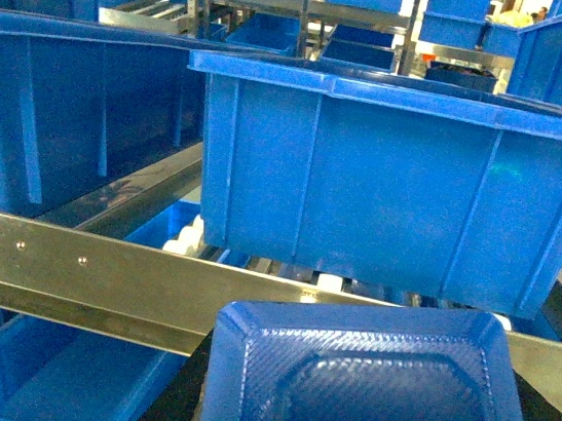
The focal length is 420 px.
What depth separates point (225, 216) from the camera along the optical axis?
37.8 cm

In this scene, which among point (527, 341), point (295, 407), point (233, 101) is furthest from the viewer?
point (233, 101)

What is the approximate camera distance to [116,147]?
0.481m

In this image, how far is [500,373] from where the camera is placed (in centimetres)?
6.2

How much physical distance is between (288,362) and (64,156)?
0.411 m

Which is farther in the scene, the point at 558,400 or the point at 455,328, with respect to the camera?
the point at 558,400

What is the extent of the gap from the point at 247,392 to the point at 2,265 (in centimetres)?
38.6

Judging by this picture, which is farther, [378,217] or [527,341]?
[378,217]

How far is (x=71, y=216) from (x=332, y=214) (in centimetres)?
25.0

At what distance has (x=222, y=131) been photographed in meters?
0.354

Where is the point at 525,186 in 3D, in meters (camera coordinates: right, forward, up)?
(0.191, 0.314, 0.019)

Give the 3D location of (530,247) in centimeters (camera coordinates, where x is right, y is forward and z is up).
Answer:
(20.7, 33.1, -3.1)

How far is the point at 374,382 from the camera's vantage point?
0.063 metres

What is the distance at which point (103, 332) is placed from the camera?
37.5 cm

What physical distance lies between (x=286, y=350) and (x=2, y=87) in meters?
0.371

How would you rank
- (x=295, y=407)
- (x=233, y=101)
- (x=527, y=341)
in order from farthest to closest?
(x=233, y=101) → (x=527, y=341) → (x=295, y=407)

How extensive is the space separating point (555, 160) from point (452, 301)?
14.3cm

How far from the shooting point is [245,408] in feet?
0.197

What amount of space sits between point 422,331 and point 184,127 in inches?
24.37

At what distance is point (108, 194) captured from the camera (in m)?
0.451

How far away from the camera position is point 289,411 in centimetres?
6.0

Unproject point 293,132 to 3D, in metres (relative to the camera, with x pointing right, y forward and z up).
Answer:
(0.010, 0.340, 0.062)
